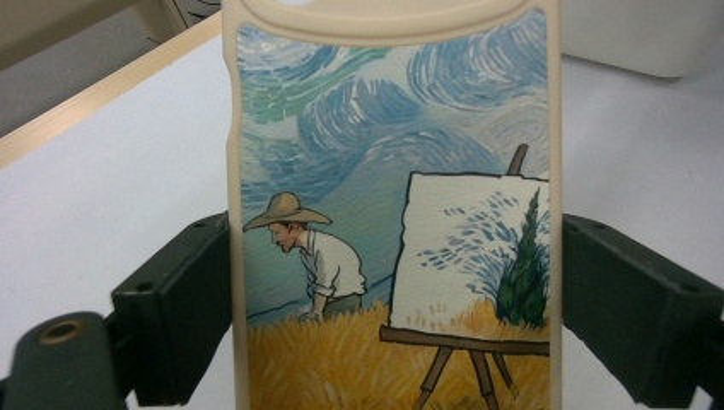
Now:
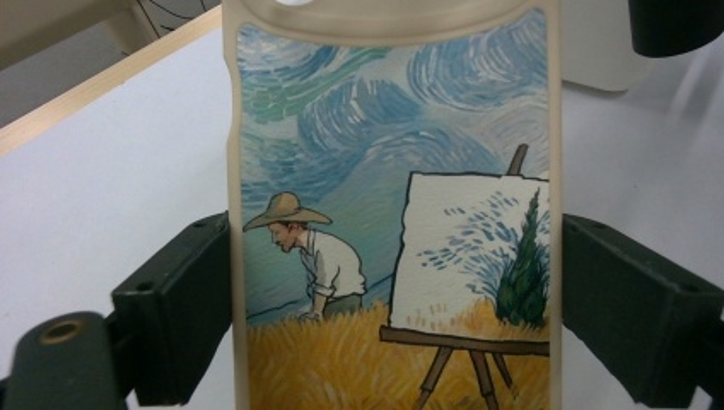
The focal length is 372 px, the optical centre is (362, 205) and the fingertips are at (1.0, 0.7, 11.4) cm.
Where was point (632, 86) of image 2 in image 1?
[687, 72]
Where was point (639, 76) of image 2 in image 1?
[697, 62]
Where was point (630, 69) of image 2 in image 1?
[685, 54]
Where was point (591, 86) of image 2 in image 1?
[642, 72]
